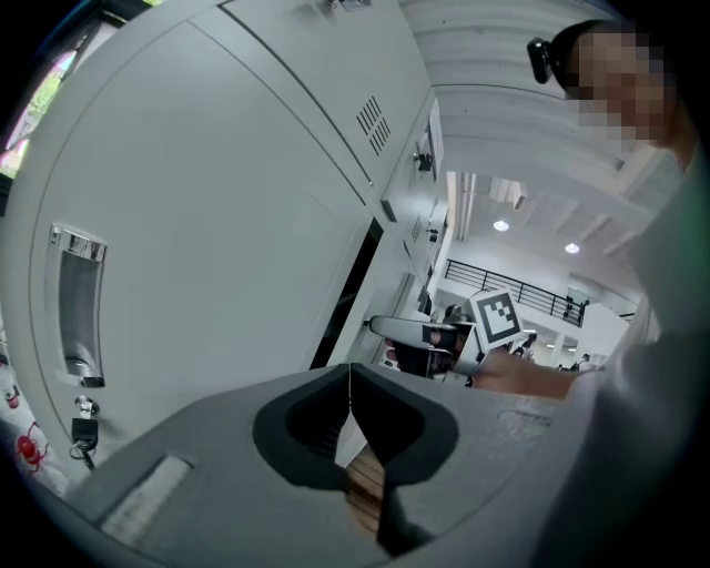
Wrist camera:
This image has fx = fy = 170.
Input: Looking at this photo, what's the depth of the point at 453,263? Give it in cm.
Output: 545.9 cm.
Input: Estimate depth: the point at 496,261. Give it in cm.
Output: 464.0 cm.
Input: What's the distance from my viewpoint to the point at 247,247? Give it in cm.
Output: 11.5 cm.
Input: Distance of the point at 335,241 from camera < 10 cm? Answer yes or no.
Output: No.
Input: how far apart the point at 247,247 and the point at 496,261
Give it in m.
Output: 6.721 m.
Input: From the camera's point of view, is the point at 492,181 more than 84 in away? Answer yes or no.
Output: Yes.
